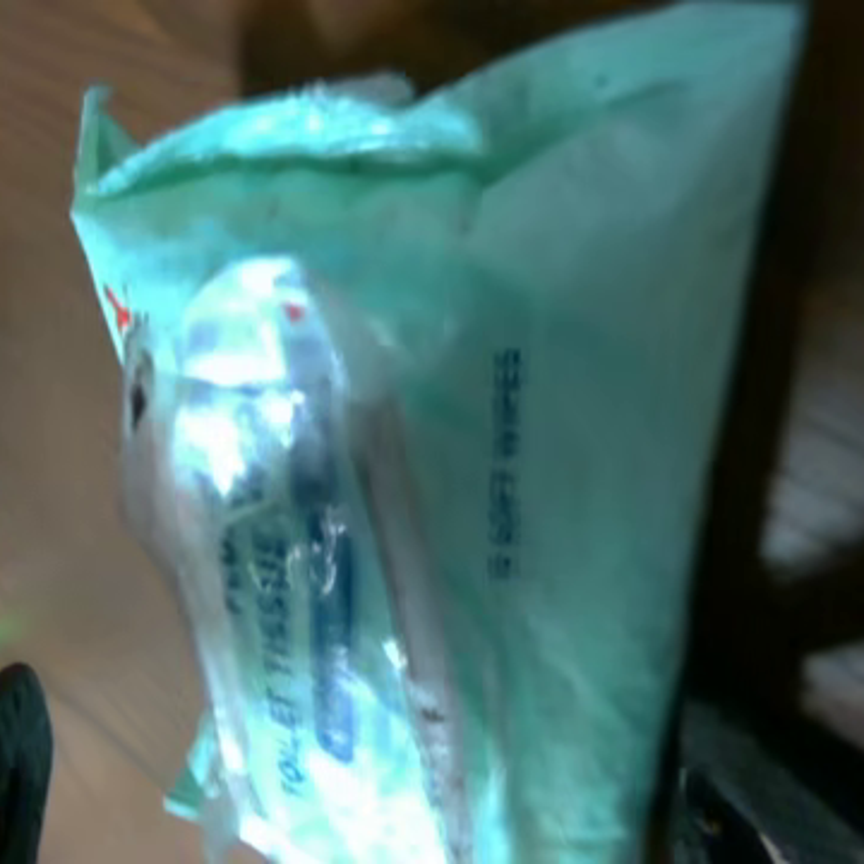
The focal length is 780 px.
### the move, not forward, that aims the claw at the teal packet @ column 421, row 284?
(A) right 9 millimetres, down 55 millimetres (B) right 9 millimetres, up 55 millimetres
(B)

